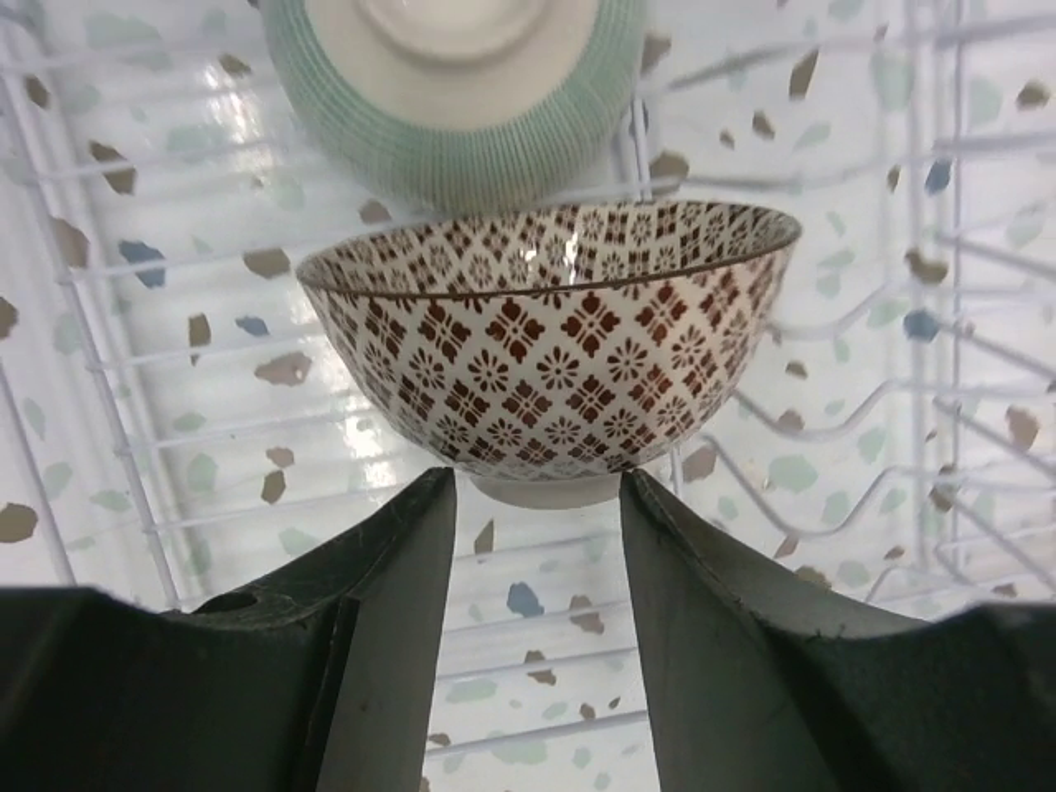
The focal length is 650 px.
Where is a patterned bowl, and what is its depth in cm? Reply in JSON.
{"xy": [548, 347], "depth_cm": 11.0}
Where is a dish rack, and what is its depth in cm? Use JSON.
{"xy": [878, 454], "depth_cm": 26.5}
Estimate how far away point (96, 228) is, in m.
0.22
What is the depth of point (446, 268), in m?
0.20
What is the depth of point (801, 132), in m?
0.23
